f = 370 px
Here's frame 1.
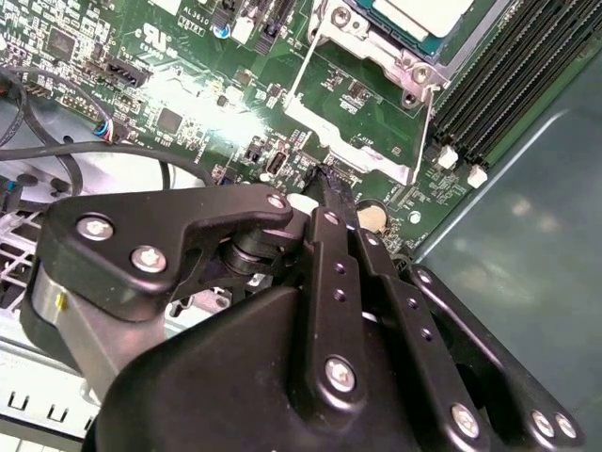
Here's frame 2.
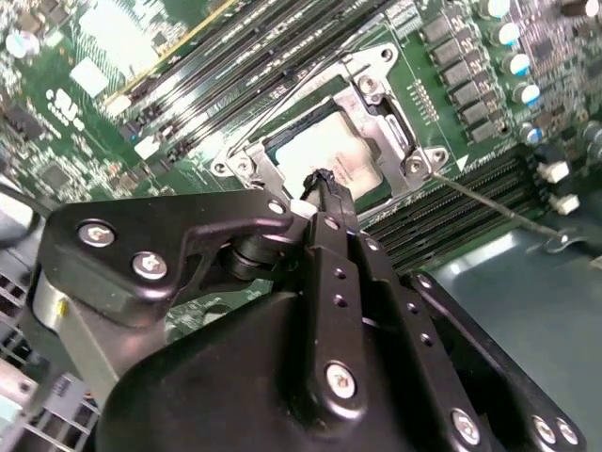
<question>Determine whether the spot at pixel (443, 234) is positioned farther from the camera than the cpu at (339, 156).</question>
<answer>Yes</answer>
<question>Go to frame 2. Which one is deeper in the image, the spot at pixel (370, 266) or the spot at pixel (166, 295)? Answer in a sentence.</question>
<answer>The spot at pixel (370, 266) is further away.</answer>
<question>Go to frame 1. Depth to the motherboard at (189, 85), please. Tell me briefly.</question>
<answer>Around 0.187 m.</answer>
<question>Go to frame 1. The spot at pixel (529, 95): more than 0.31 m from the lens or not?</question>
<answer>No</answer>
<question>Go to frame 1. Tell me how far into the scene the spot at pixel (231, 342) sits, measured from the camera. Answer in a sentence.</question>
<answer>It's roughly 0.071 m from the lens.</answer>
